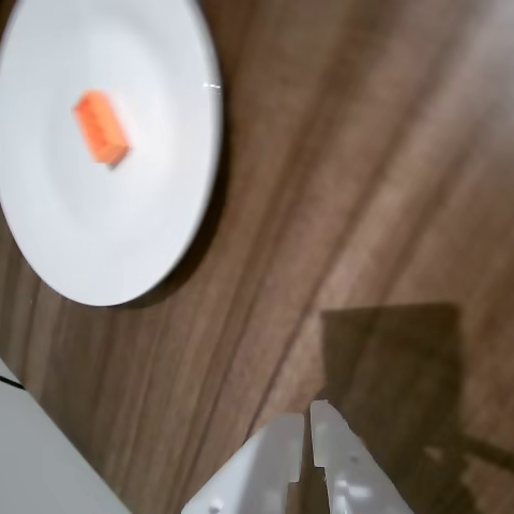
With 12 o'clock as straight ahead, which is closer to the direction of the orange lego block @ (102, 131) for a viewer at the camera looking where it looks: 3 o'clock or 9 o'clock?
9 o'clock
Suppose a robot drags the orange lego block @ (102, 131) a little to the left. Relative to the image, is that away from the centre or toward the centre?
away from the centre
